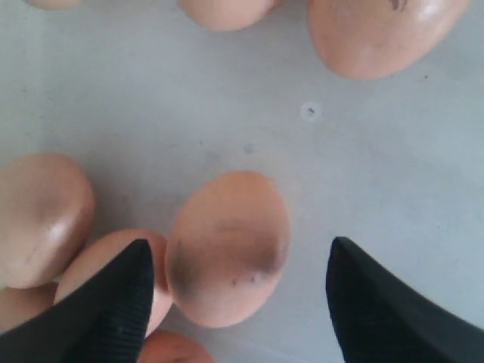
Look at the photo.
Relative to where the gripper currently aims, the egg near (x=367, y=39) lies 3.3 centimetres right and 6.9 centimetres up.
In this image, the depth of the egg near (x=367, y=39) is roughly 9.5 centimetres.
